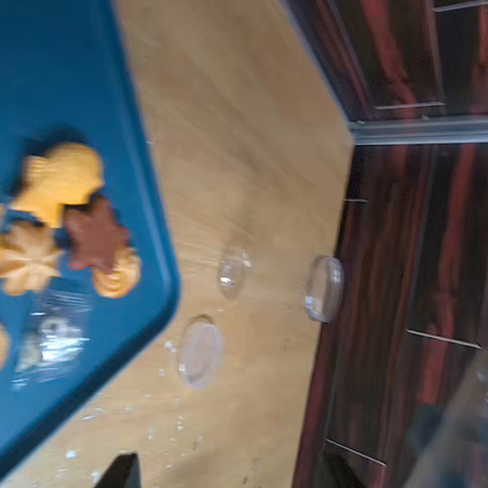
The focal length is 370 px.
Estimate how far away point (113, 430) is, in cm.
32.0
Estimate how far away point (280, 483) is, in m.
0.675
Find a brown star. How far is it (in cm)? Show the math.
Location: (96, 234)
Edge pixels: (93, 201), (101, 270)
Apparent size = sqrt((101 - 93)^2 + (270 - 201)^2) = 69 px
Real size ≈ 4.5 cm
Depth = focal length * real size / apparent size = 370 * 4.5 / 69 = 24.1 cm
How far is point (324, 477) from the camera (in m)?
0.088
